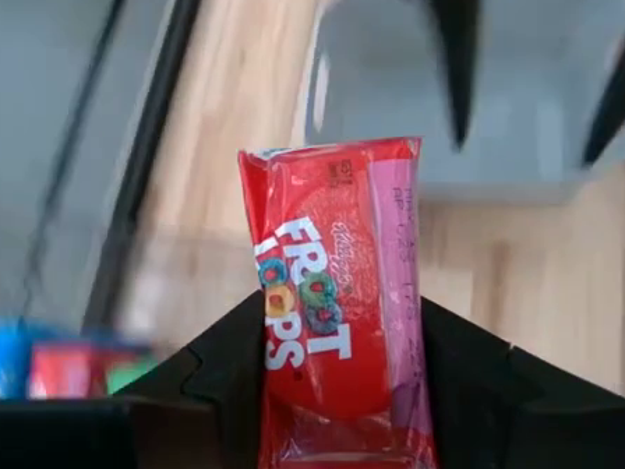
Q: Length of the straight line joining pixel [66, 380] and pixel [455, 257], in cm?
A: about 26.6cm
Q: What distance separates pixel [66, 380] from the camera, in cm?
A: about 24.2cm
Q: what is distance of pixel [346, 256] to the camera
Give it in cm.
A: about 8.6cm
Q: Give me the direct distance from pixel [346, 256] to pixel [184, 323]. Give it in cm.
A: about 31.7cm
Q: What distance is pixel [122, 324] from the camera at, in cm?
A: about 38.7cm
Q: Farther one, pixel [455, 257] or pixel [279, 141]?
A: pixel [279, 141]
Q: Depth estimate for pixel [373, 235], please. Give it in cm.
A: about 8.6cm
